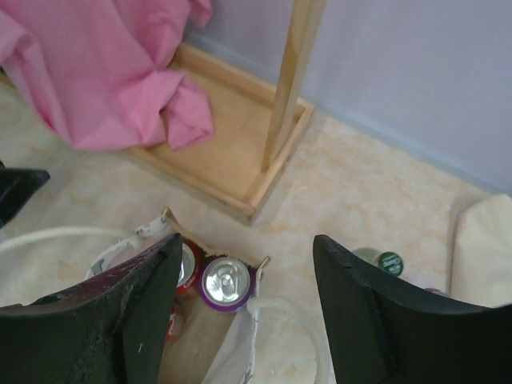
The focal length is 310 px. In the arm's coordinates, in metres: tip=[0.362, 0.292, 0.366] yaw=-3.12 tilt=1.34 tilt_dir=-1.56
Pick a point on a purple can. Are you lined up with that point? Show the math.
Purple can: pixel (222, 282)
Where the gripper would land if lowered vertically: (232, 303)
Offset right in the image: about -0.013 m
Offset up in the image: about 0.022 m
Image right, in the arm's axes = (cos(yaw), sin(yaw)) = (cos(-3.12), sin(-3.12)) = (-1.000, -0.022)
Image up, in the arm's axes = (-sin(yaw), cos(yaw)) = (0.022, -1.000)
Move = offset right * image right + offset up * image up = -0.013 * (-1.000, -0.022) + 0.022 * (0.022, -1.000) = (0.013, -0.022) m
New position = tip + move = (0.362, 0.292) + (0.013, -0.022) = (0.375, 0.270) m
Length of the move = sqrt(0.013^2 + (-0.022)^2) = 0.026 m
Lined up (within 0.02 m)? 0.026 >= 0.02, so no
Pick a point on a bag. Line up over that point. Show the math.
Bag: pixel (200, 352)
Where the gripper would land if lowered vertically: (232, 303)
Offset right in the image: about -0.039 m
Offset up in the image: about -0.050 m
Image right, in the arm's axes = (cos(yaw), sin(yaw)) = (cos(-3.12), sin(-3.12)) = (-1.000, -0.022)
Image up, in the arm's axes = (-sin(yaw), cos(yaw)) = (0.022, -1.000)
Move = offset right * image right + offset up * image up = -0.039 * (-1.000, -0.022) + (-0.050) * (0.022, -1.000) = (0.038, 0.051) m
New position = tip + move = (0.362, 0.292) + (0.038, 0.051) = (0.400, 0.343) m
Length of the move = sqrt(0.038^2 + 0.051^2) = 0.064 m
Lined up before the move (within 0.02 m)? 0.064 >= 0.02, so no
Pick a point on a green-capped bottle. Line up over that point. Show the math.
Green-capped bottle: pixel (390, 262)
Where the gripper would land if lowered vertically: (232, 303)
Offset right in the image: about 0.161 m
Offset up in the image: about 0.035 m
Image right, in the arm's axes = (cos(yaw), sin(yaw)) = (cos(-3.12), sin(-3.12)) = (-1.000, -0.022)
Image up, in the arm's axes = (-sin(yaw), cos(yaw)) = (0.022, -1.000)
Move = offset right * image right + offset up * image up = 0.161 * (-1.000, -0.022) + 0.035 * (0.022, -1.000) = (-0.160, -0.039) m
New position = tip + move = (0.362, 0.292) + (-0.160, -0.039) = (0.202, 0.253) m
Length of the move = sqrt((-0.160)^2 + (-0.039)^2) = 0.165 m
Lined up before the move (within 0.02 m)? 0.165 >= 0.02, so no
